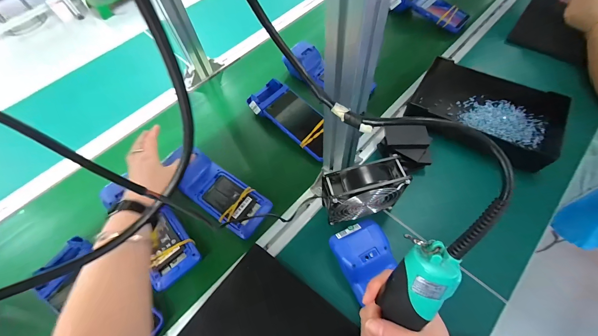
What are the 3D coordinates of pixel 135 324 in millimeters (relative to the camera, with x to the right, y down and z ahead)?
(-166, 159, 259)

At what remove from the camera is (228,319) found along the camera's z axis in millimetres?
380

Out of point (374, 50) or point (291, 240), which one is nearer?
point (374, 50)

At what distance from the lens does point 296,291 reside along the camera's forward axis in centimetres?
39.2

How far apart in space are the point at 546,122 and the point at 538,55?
0.316m

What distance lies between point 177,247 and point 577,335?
1.699 metres

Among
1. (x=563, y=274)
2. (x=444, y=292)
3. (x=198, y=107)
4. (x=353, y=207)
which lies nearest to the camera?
(x=444, y=292)

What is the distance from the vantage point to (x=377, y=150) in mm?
505

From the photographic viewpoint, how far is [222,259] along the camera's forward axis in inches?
17.88

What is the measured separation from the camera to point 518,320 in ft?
4.070

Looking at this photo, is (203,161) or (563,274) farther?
(563,274)

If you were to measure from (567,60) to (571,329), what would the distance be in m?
1.255

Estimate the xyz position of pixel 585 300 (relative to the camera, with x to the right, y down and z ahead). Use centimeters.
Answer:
(117.4, 54.1, 104.4)

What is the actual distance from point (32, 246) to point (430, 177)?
0.801 meters

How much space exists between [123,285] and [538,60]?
3.245 ft

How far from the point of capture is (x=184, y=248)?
42.7 centimetres

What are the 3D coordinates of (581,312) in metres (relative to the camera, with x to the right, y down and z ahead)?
(1.191, 0.610, 1.074)

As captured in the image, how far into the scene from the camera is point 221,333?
37.4 cm

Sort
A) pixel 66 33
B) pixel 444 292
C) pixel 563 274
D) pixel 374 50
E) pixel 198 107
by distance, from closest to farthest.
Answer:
pixel 444 292
pixel 374 50
pixel 198 107
pixel 563 274
pixel 66 33

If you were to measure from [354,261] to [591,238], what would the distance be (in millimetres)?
761

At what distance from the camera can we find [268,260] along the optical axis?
1.359 ft

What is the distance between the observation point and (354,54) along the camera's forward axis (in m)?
0.236

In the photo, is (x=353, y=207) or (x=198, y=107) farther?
(x=198, y=107)
